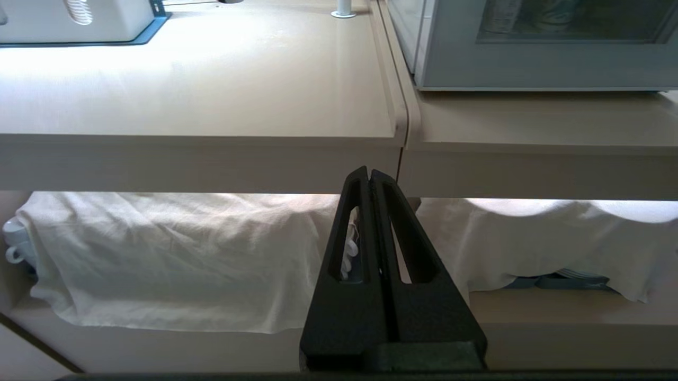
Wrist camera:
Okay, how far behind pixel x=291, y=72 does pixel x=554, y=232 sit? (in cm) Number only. 16.3
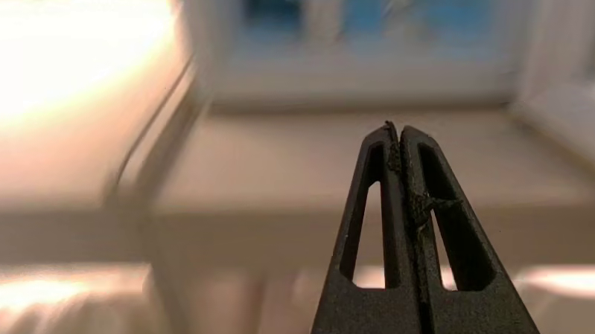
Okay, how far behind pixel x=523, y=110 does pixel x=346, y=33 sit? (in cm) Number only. 8.7
